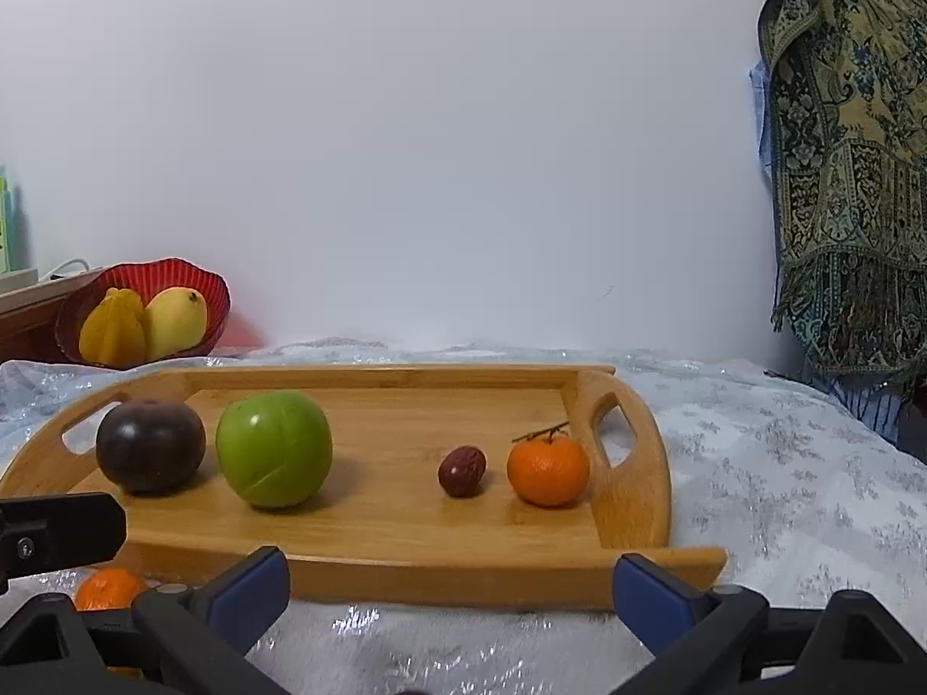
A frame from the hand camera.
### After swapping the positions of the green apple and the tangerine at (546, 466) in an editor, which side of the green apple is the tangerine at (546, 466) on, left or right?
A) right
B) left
B)

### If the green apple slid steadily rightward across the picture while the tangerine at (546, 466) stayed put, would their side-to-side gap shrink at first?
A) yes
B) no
A)

